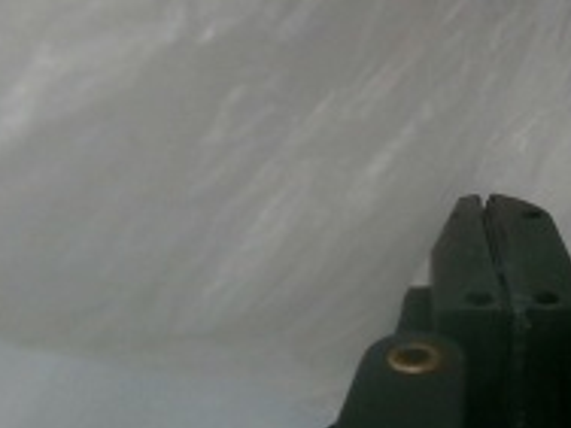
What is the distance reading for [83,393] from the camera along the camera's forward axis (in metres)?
0.128

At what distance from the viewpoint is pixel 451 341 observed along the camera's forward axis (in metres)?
0.071

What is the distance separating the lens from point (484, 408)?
0.074 m

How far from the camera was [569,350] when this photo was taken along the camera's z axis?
0.239 ft

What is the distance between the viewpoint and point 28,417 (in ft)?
0.419

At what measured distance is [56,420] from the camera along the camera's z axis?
12.7cm

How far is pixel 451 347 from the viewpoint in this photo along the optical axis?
7.0cm

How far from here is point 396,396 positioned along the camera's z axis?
0.066 m

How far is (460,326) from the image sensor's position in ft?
0.246
